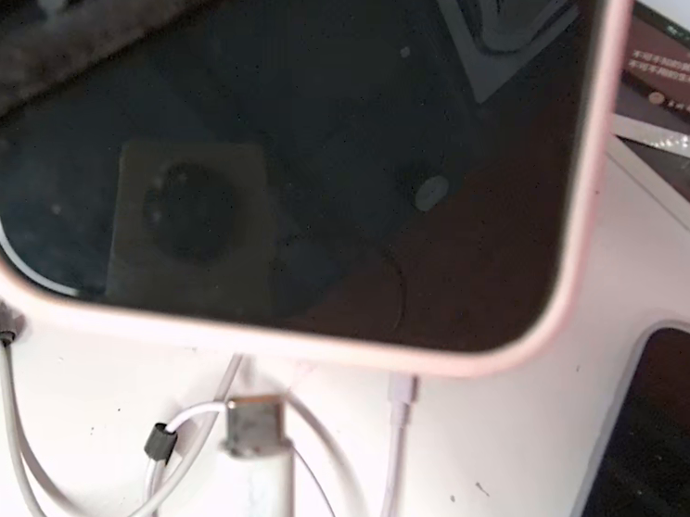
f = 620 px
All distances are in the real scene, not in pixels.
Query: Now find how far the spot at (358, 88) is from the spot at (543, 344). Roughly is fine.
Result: 0.04 meters
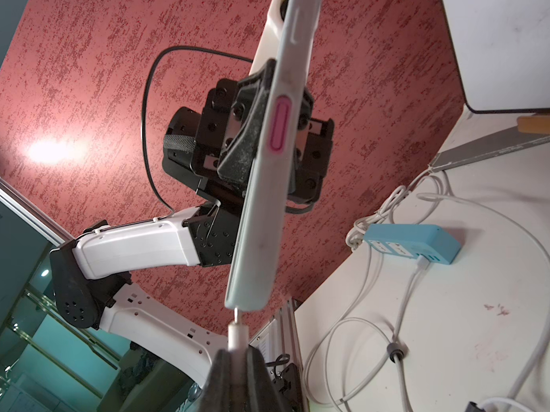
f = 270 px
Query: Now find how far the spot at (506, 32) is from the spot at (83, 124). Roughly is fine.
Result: 0.80 meters
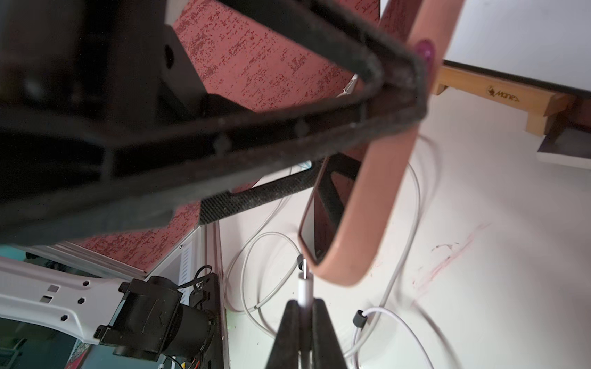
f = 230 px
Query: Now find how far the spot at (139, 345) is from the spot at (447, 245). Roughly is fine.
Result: 0.37 meters
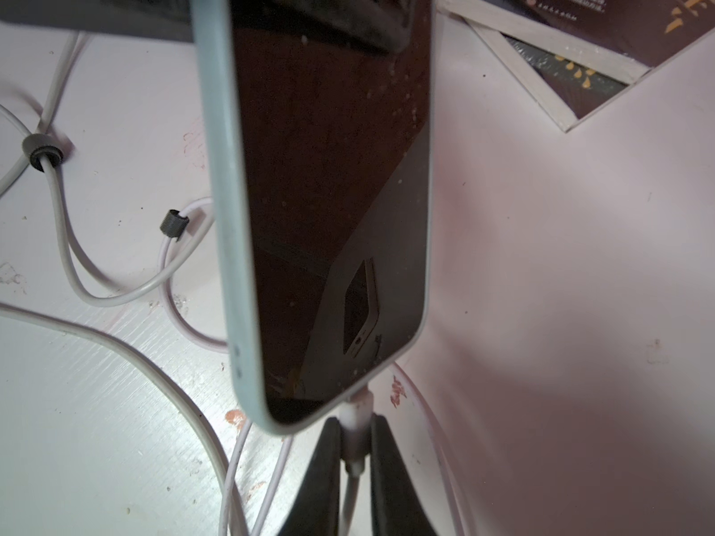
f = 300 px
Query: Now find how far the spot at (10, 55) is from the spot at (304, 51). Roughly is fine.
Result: 0.32 meters
